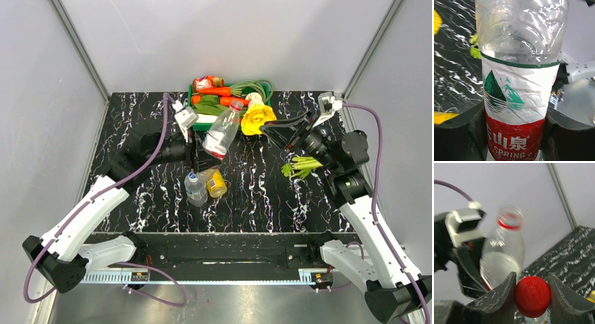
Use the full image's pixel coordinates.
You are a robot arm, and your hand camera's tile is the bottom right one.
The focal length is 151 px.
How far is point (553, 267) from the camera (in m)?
0.811
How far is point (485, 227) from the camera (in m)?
0.793
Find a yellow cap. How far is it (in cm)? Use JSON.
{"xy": [594, 296], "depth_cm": 53.5}
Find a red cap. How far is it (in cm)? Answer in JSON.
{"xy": [533, 296], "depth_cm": 11.8}
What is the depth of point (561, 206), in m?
0.955
